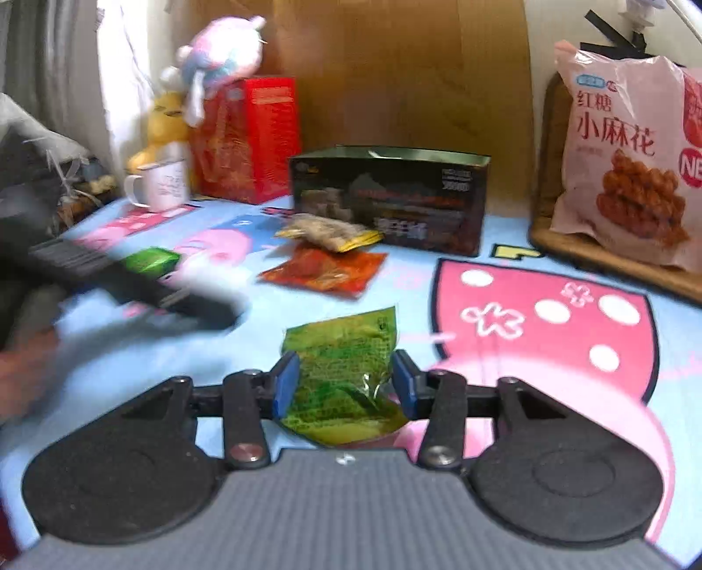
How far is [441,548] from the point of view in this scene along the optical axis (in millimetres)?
34

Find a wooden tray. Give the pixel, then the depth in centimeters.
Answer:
[614, 259], 23.5 centimeters

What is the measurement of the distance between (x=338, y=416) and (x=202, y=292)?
3.44 inches

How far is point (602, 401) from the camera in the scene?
0.414 ft

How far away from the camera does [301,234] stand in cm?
29.1

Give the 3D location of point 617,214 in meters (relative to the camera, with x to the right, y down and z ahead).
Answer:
(0.286, -0.068, 0.246)

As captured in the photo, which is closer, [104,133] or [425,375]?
[425,375]

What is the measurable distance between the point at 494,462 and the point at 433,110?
0.444 m

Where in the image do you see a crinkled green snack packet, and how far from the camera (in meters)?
(340, 373), 0.140 meters

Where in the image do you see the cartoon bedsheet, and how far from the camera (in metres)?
[549,281], 0.233 metres

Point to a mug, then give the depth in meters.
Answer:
[162,184], 0.483 meters

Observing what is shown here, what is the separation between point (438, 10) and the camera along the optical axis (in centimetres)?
30.4

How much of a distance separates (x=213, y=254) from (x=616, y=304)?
37.6 centimetres

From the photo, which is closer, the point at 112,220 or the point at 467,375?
the point at 467,375

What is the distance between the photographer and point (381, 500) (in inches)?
1.79

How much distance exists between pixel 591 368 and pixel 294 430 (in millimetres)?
169

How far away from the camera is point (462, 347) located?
181 millimetres

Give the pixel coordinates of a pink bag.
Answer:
(632,167)

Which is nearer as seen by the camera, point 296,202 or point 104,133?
point 296,202

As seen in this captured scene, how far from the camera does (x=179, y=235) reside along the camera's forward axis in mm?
383

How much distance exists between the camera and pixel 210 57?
386mm

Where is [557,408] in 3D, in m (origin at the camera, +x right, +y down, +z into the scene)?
(0.055, 0.033, 0.065)
